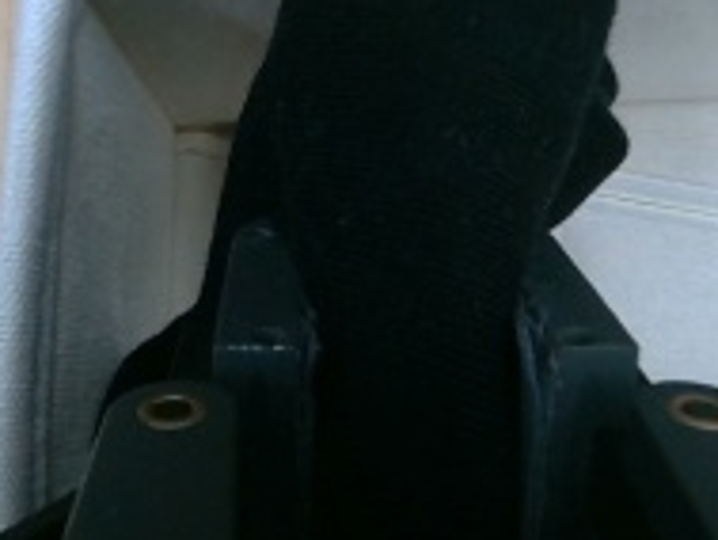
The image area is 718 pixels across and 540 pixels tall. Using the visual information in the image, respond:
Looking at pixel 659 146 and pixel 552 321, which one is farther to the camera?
pixel 659 146

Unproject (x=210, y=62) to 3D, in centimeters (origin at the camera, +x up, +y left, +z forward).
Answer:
(3.5, 2.5, 13.7)

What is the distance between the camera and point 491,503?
84 mm

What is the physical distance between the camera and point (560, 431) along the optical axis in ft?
0.252

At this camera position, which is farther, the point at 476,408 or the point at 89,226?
the point at 89,226

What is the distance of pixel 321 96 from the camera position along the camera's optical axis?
82 mm

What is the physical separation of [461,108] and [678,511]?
0.131 feet

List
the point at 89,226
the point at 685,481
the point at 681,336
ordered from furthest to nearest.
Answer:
1. the point at 681,336
2. the point at 89,226
3. the point at 685,481

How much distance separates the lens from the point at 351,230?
8.2 cm

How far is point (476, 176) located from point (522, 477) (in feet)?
0.096

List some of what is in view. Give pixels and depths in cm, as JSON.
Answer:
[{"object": "folded black cloth", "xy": [442, 154], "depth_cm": 8.0}]

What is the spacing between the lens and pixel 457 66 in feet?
0.260

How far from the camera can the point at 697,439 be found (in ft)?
0.223

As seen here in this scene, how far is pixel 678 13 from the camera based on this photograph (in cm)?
14.4

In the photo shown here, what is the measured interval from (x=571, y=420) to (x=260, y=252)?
0.037 m

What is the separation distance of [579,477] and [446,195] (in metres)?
0.029

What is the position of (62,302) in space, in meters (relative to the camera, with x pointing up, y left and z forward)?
(-0.004, 0.036, 0.100)

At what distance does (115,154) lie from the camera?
0.123 meters
